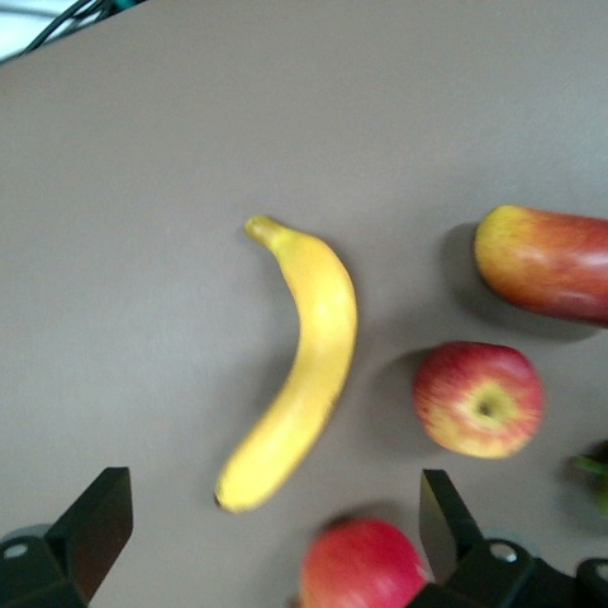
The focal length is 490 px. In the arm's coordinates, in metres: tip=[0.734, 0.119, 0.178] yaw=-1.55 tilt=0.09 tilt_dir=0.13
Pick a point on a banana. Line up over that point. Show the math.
Banana: at (279, 442)
Going straight down, the gripper lands at: (292, 411)
Offset right in the picture ~ -0.008 m
Offset up in the picture ~ -0.020 m
Picture right, in the arm's axes = (cos(yaw), sin(yaw)) = (cos(-1.55), sin(-1.55)) = (0.021, -1.000)
Picture up, in the arm's axes = (-sin(yaw), cos(yaw)) = (1.000, 0.021)
Move = offset right * picture right + offset up * picture up = -0.008 * (0.021, -1.000) + (-0.020) * (1.000, 0.021) = (-0.020, 0.008) m
New position = tip + move = (0.734, 0.119) + (-0.020, 0.008) = (0.714, 0.127) m
Length of the move = sqrt((-0.020)**2 + 0.008**2) = 0.022 m
Already lined up (within 0.02 m)? 0.022 >= 0.02, so no
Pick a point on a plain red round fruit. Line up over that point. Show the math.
Plain red round fruit: at (360, 564)
Going straight down, the gripper lands at: (292, 411)
Offset right in the picture ~ 0.039 m
Offset up in the picture ~ -0.086 m
Picture right, in the arm's axes = (cos(yaw), sin(yaw)) = (cos(-1.55), sin(-1.55)) = (0.021, -1.000)
Picture up, in the arm's axes = (-sin(yaw), cos(yaw)) = (1.000, 0.021)
Move = offset right * picture right + offset up * picture up = 0.039 * (0.021, -1.000) + (-0.086) * (1.000, 0.021) = (-0.085, -0.041) m
New position = tip + move = (0.734, 0.119) + (-0.085, -0.041) = (0.649, 0.078) m
Length of the move = sqrt((-0.085)**2 + (-0.041)**2) = 0.094 m
Already lined up (within 0.02 m)? 0.094 >= 0.02, so no
